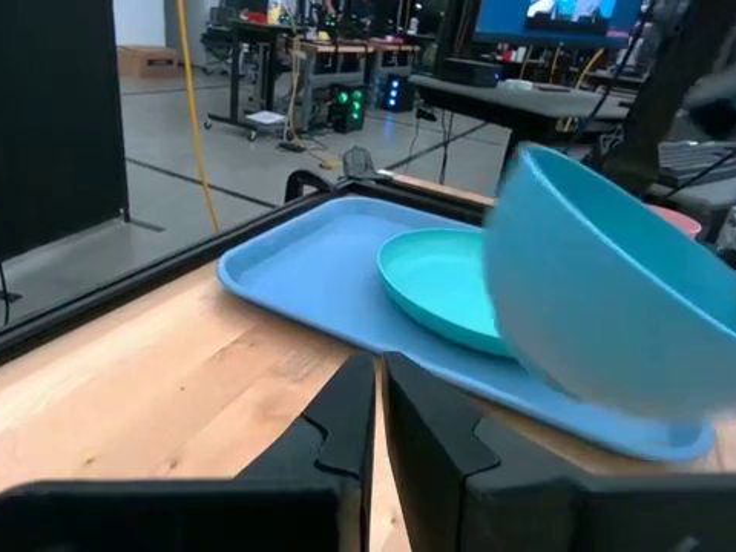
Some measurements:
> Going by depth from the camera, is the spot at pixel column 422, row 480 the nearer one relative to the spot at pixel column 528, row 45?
yes
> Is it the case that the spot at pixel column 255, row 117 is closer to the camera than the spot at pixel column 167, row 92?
yes
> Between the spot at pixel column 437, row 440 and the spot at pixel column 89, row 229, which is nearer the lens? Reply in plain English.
The spot at pixel column 437, row 440.
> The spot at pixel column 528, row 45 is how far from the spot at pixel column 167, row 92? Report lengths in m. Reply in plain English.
~4.72 m
